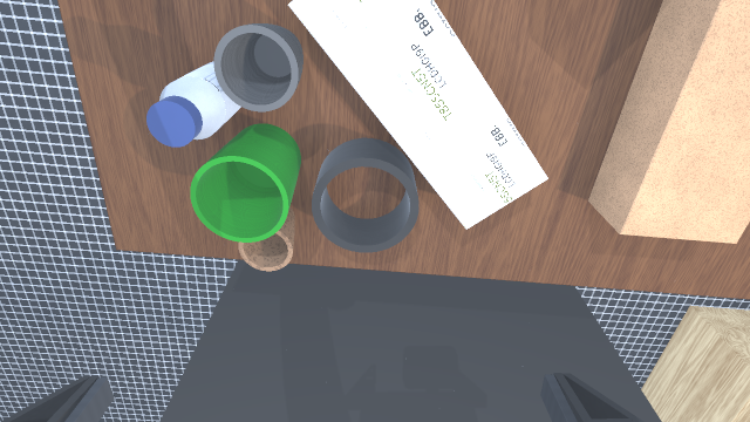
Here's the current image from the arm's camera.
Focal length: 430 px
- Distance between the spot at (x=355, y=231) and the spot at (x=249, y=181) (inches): 4 inches
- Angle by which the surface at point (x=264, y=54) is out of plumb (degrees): 90°
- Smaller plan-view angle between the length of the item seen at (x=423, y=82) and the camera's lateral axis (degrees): 52°
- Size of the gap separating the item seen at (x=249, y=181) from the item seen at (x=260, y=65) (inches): 1 inch
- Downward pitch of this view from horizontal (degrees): 61°
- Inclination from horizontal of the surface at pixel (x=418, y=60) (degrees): 0°
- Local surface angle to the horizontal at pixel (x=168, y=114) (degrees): 0°
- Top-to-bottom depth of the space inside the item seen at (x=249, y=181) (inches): 3 inches
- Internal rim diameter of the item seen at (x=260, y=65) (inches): 2 inches
